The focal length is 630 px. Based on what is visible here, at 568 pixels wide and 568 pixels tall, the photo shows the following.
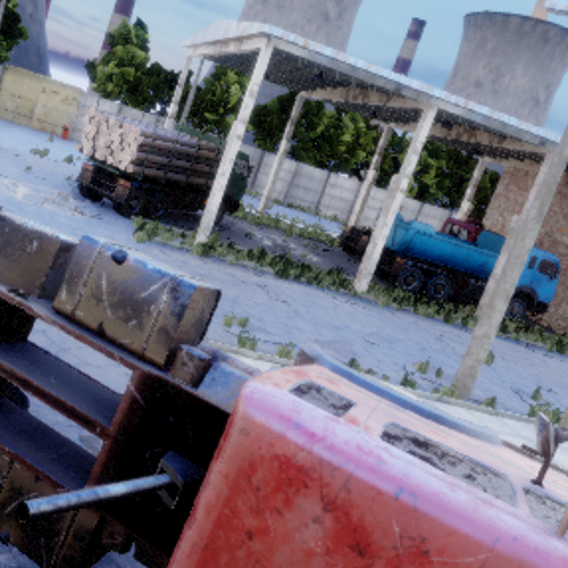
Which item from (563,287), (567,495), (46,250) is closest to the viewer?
(567,495)

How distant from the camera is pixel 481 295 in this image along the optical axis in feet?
103

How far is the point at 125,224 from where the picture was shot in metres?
22.8

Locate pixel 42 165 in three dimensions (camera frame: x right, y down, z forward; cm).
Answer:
(-1190, -586, 2916)

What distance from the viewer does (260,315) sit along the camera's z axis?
17680 millimetres

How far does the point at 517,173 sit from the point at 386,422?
39.3 metres

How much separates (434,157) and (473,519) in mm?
59535

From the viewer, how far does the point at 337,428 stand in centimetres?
348

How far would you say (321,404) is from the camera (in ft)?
15.3

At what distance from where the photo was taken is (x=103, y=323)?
6.11 meters

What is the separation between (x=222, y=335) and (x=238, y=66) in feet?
75.0

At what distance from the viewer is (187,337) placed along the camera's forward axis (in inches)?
249

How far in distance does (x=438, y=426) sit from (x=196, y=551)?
6.82ft

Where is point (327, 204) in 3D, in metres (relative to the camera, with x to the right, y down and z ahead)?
(3.24, -6.85, 54.06)

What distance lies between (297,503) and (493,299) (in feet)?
47.2

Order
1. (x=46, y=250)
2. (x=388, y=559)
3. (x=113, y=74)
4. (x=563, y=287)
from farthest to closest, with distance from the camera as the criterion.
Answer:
(x=113, y=74) > (x=563, y=287) > (x=46, y=250) > (x=388, y=559)

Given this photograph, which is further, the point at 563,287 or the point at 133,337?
the point at 563,287

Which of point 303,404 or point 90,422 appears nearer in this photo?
point 303,404

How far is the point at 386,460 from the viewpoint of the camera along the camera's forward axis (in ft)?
11.0

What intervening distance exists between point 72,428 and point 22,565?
8.81 feet

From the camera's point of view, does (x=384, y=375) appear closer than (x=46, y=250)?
No

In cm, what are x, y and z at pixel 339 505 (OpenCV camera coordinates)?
(23, 104, 324)

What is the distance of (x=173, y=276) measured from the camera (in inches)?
236
